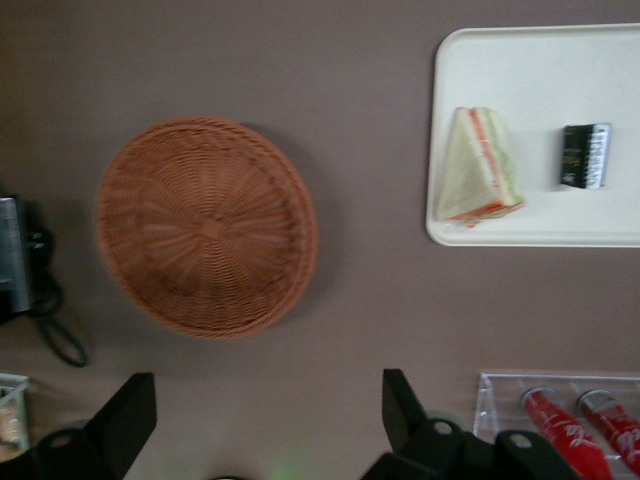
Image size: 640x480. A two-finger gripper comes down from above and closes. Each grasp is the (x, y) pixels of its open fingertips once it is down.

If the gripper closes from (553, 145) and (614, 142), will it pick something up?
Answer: Yes

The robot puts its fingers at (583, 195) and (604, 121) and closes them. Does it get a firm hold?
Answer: Yes

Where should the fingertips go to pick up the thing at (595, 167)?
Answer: [[550, 167], [612, 161]]

